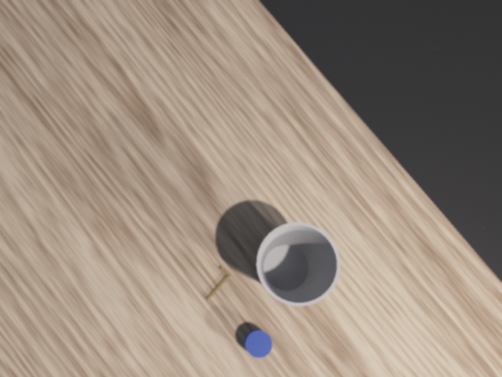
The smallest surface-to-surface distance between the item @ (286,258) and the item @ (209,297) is 3 cm.
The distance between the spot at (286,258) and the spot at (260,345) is 10 cm.
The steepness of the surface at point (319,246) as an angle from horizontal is 81°.
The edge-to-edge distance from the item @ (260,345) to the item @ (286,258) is 4 cm.
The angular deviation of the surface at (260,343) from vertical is 90°.
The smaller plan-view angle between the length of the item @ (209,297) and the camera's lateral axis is 49°.
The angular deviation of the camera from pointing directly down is 12°.
